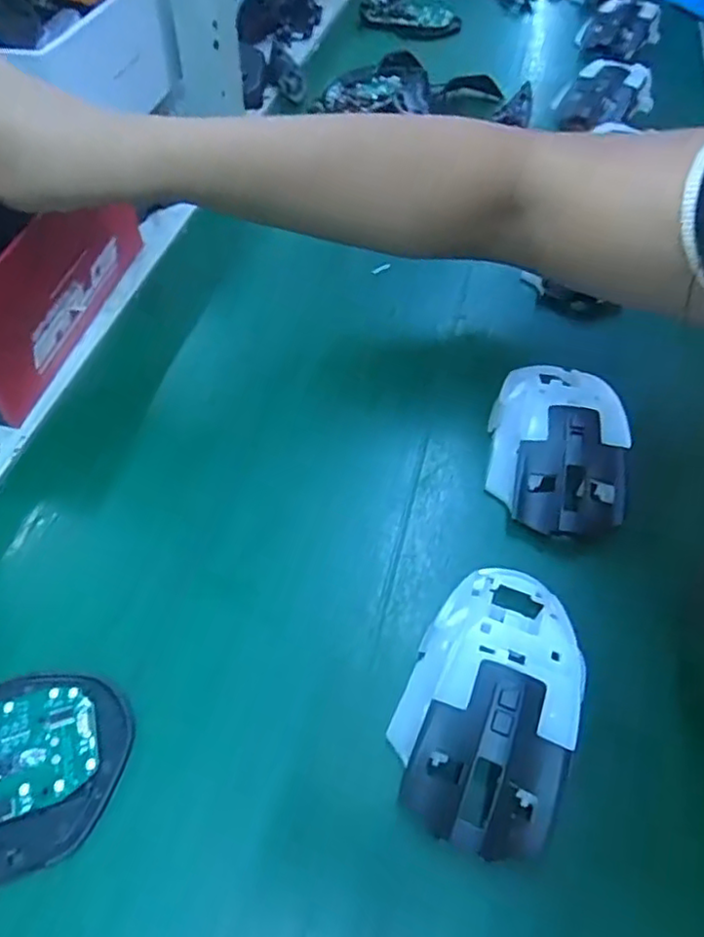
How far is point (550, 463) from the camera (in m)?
0.316
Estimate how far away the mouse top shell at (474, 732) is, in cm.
25.7
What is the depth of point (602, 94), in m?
0.539
